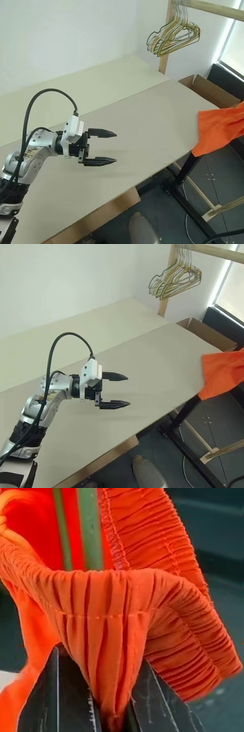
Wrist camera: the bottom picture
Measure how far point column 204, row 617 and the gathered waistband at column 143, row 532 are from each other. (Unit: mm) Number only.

49

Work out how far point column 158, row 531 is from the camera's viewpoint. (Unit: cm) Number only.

13.0

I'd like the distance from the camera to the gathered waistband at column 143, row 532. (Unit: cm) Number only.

13.0

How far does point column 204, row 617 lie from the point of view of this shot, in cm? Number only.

9.3

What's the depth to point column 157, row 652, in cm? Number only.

9.9

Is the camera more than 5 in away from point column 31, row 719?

No.

